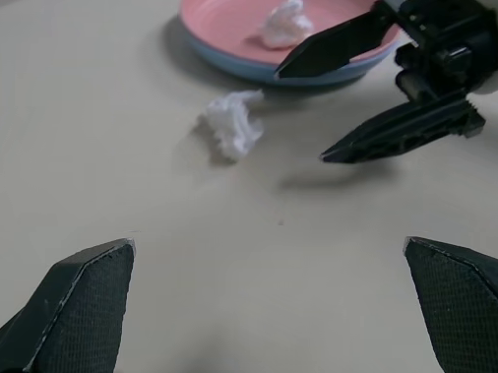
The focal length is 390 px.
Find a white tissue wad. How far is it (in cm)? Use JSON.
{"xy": [285, 21], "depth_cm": 31.9}
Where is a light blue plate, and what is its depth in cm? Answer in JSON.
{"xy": [255, 70], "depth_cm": 29.2}
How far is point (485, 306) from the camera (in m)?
0.069
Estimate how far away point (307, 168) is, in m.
0.245
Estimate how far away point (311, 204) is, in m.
0.225
